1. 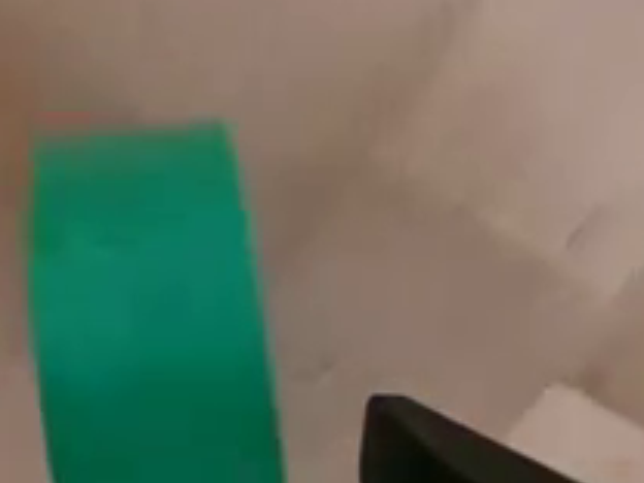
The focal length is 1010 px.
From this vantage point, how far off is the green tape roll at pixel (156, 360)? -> 4.0 in
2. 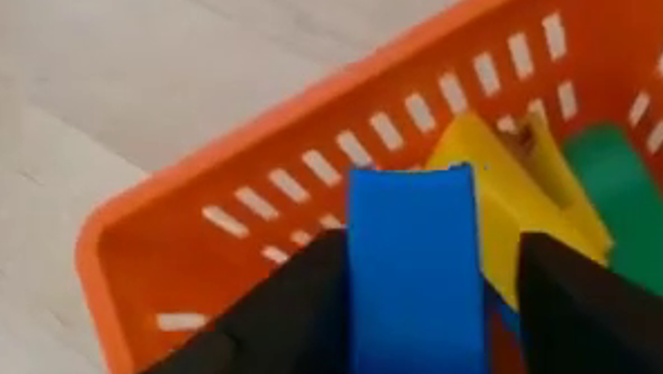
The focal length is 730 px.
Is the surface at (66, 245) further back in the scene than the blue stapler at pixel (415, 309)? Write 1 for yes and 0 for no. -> 1
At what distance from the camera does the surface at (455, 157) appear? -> 5.1 in
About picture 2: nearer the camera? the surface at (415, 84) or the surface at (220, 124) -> The surface at (415, 84)
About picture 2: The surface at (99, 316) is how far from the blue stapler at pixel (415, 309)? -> 2.4 in
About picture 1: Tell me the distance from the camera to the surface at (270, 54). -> 5.9 in
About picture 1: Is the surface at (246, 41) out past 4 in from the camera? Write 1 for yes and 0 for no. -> 1
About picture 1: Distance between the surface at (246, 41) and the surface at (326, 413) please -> 2.4 in
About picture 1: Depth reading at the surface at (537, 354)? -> 6.7 in
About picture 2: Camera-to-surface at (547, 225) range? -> 4.8 in
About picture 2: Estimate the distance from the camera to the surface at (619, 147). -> 5.4 in
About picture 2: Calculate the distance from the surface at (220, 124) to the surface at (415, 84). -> 3.1 in
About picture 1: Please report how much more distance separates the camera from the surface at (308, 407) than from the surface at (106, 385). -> 2.6 in
